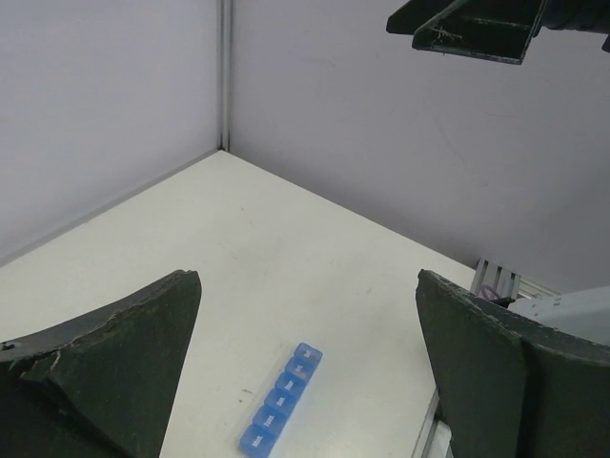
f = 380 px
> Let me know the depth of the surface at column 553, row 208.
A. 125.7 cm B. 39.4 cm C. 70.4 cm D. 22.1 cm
C.
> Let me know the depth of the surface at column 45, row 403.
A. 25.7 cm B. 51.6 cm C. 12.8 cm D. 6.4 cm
D.
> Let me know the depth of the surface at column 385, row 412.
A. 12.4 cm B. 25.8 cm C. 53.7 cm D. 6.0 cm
C.
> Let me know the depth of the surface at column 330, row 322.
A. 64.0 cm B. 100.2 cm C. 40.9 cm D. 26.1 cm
A.
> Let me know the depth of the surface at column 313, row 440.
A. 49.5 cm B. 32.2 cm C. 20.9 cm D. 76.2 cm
A.
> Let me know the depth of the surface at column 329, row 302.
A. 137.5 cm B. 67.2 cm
B.
